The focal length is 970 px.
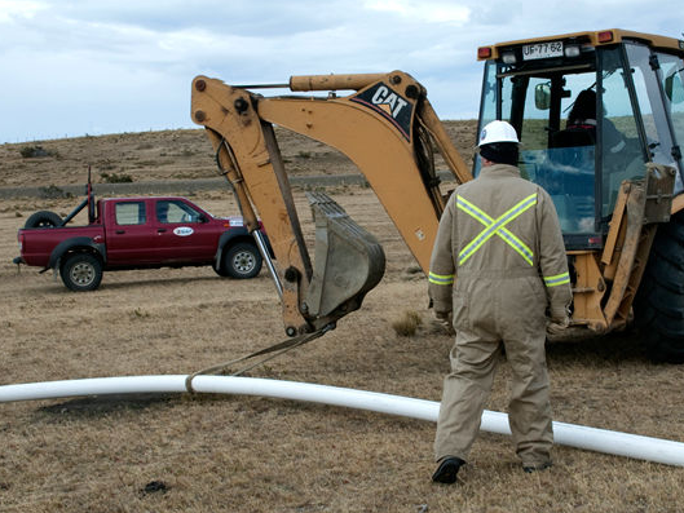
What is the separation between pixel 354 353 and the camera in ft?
30.5

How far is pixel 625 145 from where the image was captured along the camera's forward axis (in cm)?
794

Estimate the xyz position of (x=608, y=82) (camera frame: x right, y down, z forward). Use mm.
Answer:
(2216, -1454, 7958)

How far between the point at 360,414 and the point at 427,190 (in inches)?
81.6

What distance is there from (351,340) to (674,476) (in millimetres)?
5151

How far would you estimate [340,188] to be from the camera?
36734 mm

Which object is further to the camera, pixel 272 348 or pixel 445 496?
pixel 272 348

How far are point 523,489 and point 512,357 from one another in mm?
694

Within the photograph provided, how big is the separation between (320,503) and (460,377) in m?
1.00

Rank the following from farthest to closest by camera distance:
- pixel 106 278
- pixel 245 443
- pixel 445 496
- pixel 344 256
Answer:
pixel 106 278, pixel 344 256, pixel 245 443, pixel 445 496

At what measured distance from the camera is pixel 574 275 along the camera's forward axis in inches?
301

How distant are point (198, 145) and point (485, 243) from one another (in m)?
58.9

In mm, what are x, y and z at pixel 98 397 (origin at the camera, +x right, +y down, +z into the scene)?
(-1944, 1129, 7991)

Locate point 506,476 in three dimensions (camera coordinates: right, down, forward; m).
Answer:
(0.90, 1.20, 5.31)

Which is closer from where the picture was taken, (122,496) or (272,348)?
(122,496)

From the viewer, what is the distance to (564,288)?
521 cm

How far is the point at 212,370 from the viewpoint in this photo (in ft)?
26.1

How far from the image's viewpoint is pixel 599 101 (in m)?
7.90

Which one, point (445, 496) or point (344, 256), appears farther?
point (344, 256)

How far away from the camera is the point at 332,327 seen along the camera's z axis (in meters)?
8.08

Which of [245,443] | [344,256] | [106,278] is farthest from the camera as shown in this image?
[106,278]

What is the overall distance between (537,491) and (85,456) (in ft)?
9.47

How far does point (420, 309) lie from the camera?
1166cm
